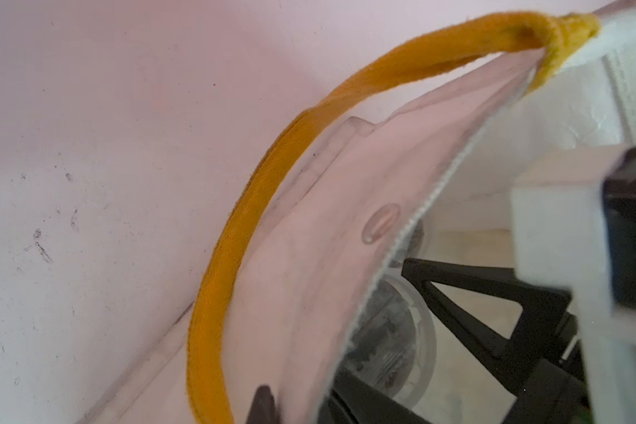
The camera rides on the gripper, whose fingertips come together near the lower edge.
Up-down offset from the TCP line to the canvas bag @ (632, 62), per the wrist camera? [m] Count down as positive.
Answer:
-0.064
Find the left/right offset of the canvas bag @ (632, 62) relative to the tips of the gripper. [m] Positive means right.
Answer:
0.151
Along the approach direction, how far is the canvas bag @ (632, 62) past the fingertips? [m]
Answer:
0.105
